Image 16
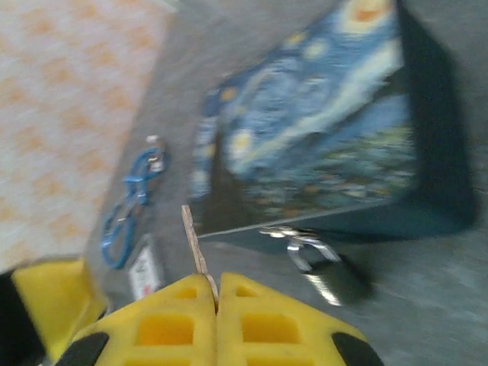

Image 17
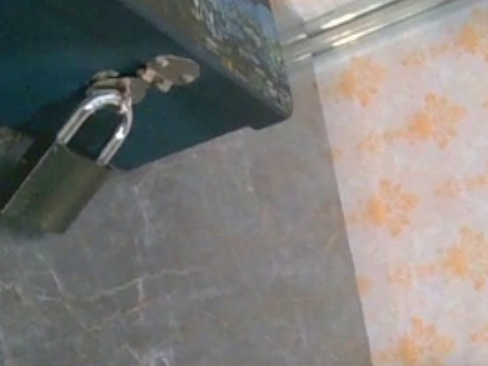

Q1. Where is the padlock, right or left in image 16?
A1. right

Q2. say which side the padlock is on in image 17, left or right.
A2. left

